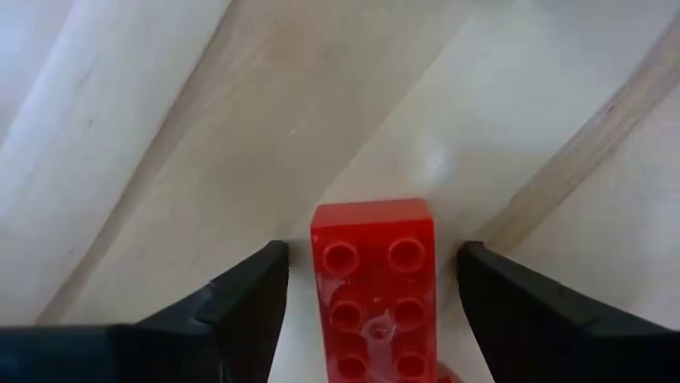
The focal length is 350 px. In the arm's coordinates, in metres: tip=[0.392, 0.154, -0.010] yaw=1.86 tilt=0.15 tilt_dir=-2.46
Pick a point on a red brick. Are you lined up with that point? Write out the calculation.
Red brick: at (374, 282)
Going straight down, the gripper lands at: (374, 255)
Offset right in the image ~ 0.000 m
Offset up in the image ~ 0.001 m
Image right, in the arm's axes = (cos(yaw), sin(yaw)) = (cos(1.86), sin(1.86)) = (-0.285, 0.958)
Image up, in the arm's axes = (-sin(yaw), cos(yaw)) = (-0.958, -0.285)
Move = offset right * image right + offset up * image up = 0.000 * (-0.285, 0.958) + 0.001 * (-0.958, -0.285) = (-0.001, 0.000) m
Goal = tip + move = (0.392, 0.154) + (-0.001, 0.000) = (0.391, 0.154) m
Distance to move = sqrt((-0.001)**2 + 0.000**2) = 0.001 m
Lined up (within 0.02 m)? 0.001 < 0.02, so yes
